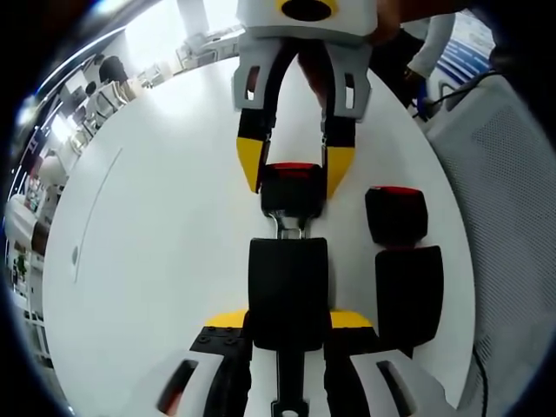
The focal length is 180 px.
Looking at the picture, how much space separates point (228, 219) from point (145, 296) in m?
0.12

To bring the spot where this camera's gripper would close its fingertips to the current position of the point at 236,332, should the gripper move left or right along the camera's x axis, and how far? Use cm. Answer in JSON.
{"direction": "left", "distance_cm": 2.7}

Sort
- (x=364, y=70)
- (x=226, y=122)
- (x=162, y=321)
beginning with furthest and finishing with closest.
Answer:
1. (x=226, y=122)
2. (x=162, y=321)
3. (x=364, y=70)

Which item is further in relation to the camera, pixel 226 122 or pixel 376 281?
pixel 226 122

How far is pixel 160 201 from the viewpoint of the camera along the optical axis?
6.74 inches

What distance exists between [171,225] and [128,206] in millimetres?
99

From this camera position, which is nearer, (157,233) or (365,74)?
(365,74)

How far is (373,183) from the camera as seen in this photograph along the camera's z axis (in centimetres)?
15.9

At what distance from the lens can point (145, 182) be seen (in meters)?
0.19

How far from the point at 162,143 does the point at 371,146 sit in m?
0.29

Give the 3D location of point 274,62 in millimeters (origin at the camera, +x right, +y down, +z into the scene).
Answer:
(-9, -110, 92)

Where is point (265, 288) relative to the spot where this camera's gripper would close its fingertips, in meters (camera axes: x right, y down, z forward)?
(-0.016, -0.019, -0.014)

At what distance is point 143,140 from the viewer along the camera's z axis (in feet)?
0.77

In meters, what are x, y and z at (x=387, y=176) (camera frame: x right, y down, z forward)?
(0.102, -0.044, 0.161)

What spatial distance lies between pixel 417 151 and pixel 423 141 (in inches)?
1.34

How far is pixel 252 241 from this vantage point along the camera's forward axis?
0.367 ft

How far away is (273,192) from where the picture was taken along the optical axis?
0.460ft

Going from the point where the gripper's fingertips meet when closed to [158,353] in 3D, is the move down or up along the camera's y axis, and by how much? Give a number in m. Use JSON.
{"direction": "down", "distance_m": 0.065}

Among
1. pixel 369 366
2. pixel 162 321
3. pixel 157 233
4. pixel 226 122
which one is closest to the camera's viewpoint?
pixel 369 366

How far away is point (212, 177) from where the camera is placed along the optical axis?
0.18 meters

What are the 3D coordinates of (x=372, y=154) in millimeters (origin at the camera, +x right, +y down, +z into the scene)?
(92, -71, 174)

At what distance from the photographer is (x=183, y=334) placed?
0.12 m

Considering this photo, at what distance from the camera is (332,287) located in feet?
0.41

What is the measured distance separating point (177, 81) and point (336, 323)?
649 mm

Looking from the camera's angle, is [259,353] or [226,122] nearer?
[259,353]

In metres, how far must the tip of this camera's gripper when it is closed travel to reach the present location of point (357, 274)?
0.06

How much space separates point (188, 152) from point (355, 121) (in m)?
0.19
